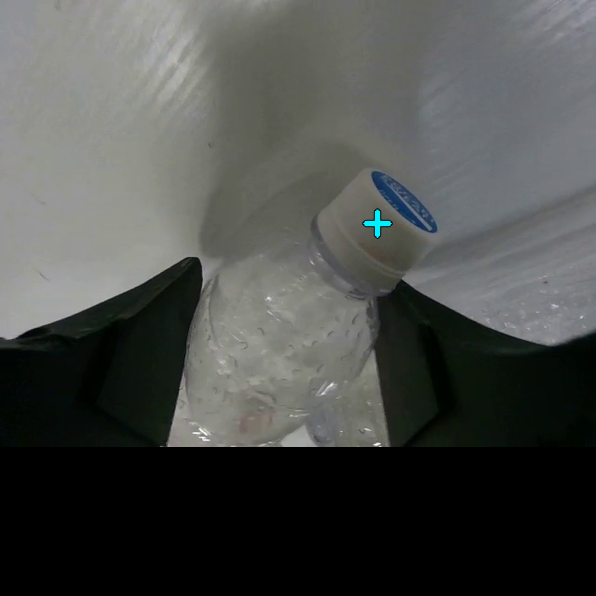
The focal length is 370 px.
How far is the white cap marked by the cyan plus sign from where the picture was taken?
I'd say 0.097 metres.
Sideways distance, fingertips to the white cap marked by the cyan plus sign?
Maybe 0.027 metres to the right.
